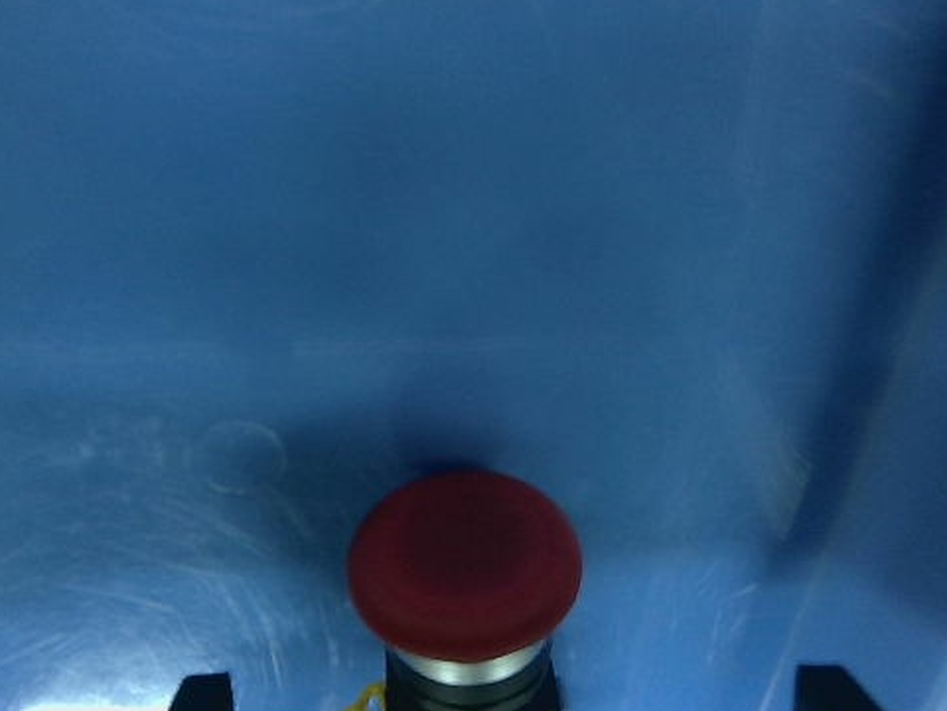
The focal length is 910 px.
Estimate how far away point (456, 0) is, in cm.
12.5
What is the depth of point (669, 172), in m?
0.14
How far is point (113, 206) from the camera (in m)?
0.14
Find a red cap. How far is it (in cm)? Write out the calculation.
Location: (466, 563)
Edges: (350, 566), (581, 566)
Size in pixels = 581 - 350 = 231 px
True size ~ 3.7 cm
Depth = focal length * true size / size in pixels = 910 * 3.7 / 231 = 14.6 cm
